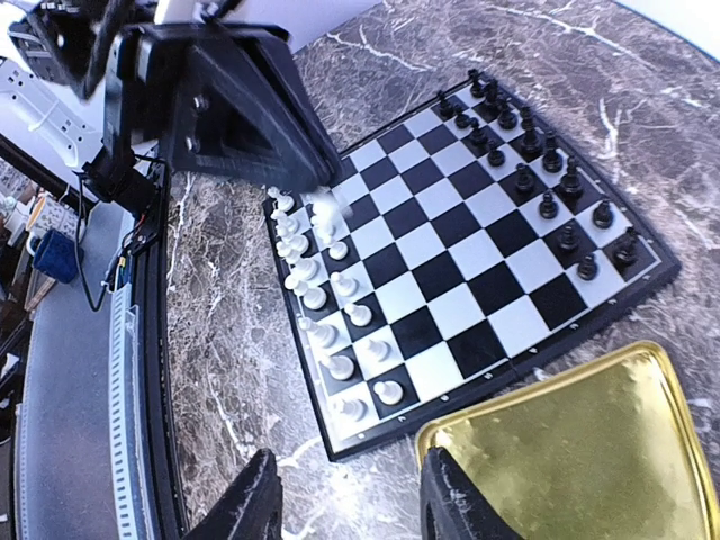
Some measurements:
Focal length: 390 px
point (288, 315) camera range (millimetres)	326
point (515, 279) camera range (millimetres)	250
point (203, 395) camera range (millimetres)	350
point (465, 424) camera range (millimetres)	235
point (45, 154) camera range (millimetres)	619
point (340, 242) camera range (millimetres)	330
